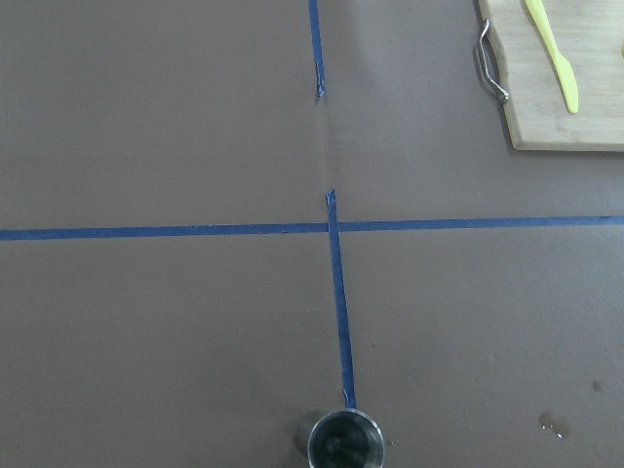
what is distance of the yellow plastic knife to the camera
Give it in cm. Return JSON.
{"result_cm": 52.8}
